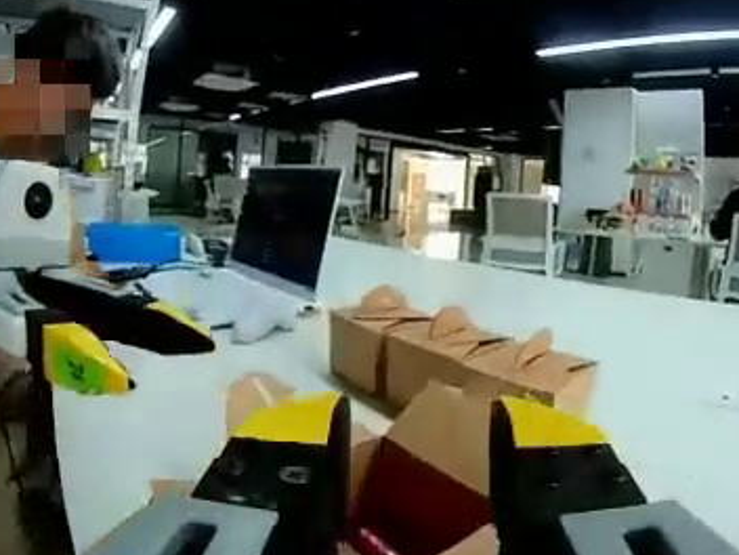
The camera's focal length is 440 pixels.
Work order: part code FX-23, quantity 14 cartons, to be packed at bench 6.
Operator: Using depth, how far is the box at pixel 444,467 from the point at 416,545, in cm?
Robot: 6.2
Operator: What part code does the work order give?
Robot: The work order gives part code FX-23.
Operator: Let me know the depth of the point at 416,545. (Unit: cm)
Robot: 23.7
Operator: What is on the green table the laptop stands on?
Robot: The table is white, not green; it also holds cardboard boxes.
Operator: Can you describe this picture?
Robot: A gripper with yellow-tipped black jaws is over an open cardboard box on a white table, with a row of brown boxes, a laptop and a person nearby in an office-like room.
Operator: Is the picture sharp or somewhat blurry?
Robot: Somewhat blurry
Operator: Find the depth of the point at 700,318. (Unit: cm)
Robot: 72.6
